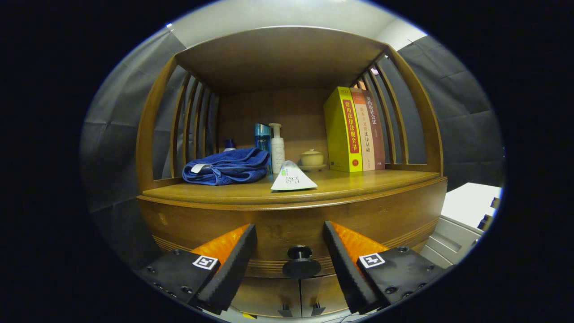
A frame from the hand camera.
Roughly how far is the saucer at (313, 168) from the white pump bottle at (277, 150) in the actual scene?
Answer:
Just about 131 millimetres.
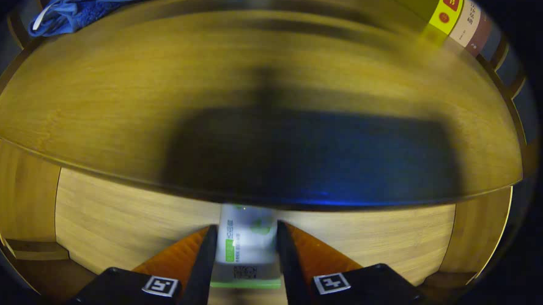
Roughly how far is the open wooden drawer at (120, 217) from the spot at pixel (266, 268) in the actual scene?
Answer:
Just about 138 millimetres.
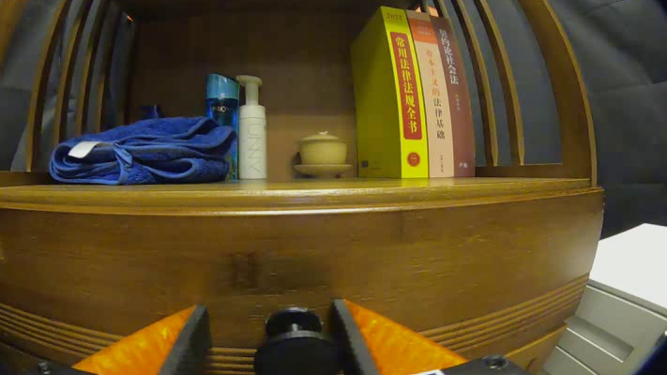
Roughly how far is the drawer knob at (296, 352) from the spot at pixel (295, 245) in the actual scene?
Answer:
Just about 62 millimetres.
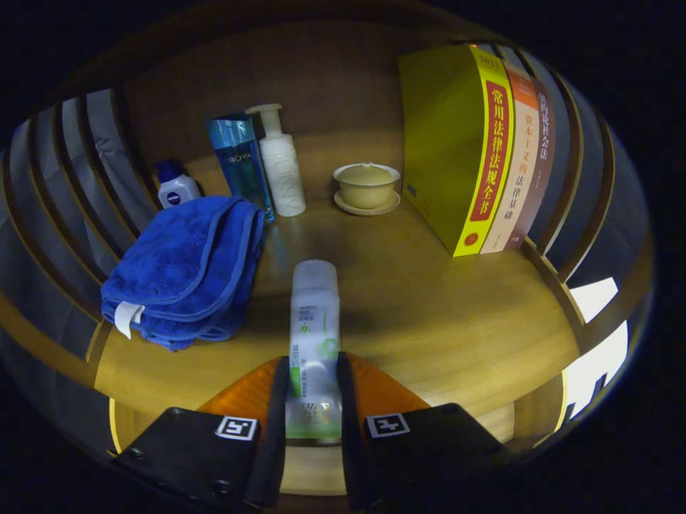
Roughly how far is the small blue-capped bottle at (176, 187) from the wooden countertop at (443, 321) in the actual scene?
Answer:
Just about 403 millimetres.
